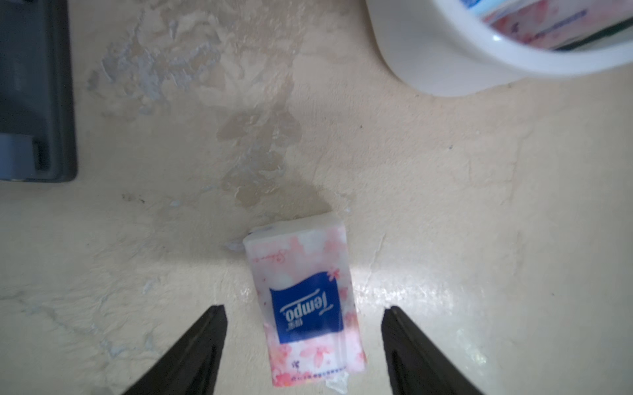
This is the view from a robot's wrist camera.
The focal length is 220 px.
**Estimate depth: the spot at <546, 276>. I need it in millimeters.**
135 millimeters

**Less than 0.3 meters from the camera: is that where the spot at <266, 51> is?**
yes

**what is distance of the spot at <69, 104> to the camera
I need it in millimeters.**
122 millimeters

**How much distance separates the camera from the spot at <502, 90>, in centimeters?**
12.6 centimeters

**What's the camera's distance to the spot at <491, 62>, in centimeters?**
6.5 centimeters

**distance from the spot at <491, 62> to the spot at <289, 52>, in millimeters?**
93 millimeters

